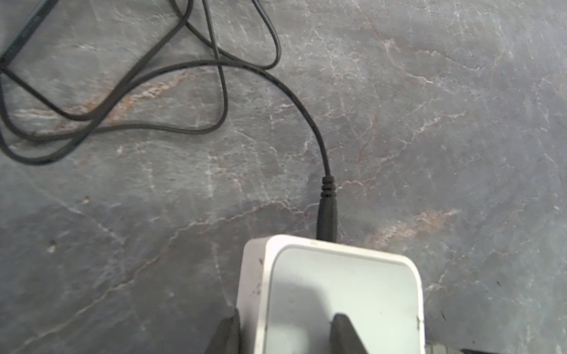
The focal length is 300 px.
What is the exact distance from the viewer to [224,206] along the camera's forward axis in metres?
0.115

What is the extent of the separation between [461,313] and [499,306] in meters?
0.035

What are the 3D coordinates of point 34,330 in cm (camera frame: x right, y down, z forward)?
(-7.0, 4.0, 8.3)

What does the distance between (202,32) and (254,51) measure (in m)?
0.024

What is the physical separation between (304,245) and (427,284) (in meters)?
0.092

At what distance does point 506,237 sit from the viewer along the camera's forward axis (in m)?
0.194

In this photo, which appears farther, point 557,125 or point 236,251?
point 557,125

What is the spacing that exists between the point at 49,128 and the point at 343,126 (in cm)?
12.0

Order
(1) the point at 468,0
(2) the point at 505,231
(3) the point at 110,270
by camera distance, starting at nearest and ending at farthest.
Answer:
(3) the point at 110,270 < (2) the point at 505,231 < (1) the point at 468,0

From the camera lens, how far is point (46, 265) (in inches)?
3.44

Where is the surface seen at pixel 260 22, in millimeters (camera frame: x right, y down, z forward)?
(-11, -70, 141)

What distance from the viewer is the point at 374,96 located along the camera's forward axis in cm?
16.6

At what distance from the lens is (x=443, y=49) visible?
8.22 inches

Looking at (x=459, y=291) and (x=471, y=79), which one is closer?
(x=459, y=291)

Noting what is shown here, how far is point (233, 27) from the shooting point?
0.133m

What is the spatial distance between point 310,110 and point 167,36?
0.069 m

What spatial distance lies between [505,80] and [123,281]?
290mm

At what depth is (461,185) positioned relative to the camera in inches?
7.28

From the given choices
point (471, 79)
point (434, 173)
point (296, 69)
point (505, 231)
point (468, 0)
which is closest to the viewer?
point (296, 69)

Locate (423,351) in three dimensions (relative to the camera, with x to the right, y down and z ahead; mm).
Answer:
(52, 61, 115)

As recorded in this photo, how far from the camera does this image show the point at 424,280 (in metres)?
0.154

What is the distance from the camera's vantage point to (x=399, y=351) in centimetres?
10.9

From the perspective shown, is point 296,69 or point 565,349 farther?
point 565,349
